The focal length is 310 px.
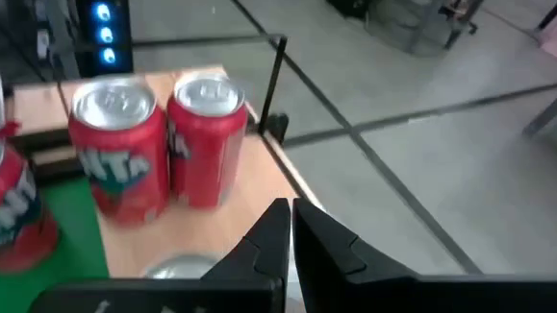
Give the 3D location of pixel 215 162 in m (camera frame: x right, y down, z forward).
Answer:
(-0.051, 0.005, 0.253)

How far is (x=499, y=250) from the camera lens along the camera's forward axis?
1530 mm

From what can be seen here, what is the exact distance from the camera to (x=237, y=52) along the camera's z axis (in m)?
2.272

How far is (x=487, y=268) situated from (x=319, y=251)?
1.729 m

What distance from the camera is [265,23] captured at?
2647 mm

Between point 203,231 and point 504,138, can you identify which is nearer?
point 203,231

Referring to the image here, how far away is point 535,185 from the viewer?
1.921 meters

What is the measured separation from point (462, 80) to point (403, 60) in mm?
511

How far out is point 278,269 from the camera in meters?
0.061

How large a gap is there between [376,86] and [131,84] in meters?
2.305

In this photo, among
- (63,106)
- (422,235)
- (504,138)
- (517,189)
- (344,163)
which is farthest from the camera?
(504,138)

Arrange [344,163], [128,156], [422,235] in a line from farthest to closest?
[344,163], [422,235], [128,156]

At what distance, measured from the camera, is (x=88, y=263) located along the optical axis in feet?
0.936

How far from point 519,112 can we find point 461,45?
1.039 meters

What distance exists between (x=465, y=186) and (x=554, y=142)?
1.112 m

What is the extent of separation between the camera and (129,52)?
1.714 m

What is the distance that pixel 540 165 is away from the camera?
2.077 meters

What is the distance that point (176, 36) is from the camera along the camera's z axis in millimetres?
2215

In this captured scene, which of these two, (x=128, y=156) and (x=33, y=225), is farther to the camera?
(x=33, y=225)

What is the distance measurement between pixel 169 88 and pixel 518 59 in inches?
154.75

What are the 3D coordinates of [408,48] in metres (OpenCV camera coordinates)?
(1.168, -0.976, 2.863)

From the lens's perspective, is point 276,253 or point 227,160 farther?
point 227,160

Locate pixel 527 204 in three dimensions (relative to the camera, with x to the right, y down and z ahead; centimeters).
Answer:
(140.1, 27.4, 179.3)
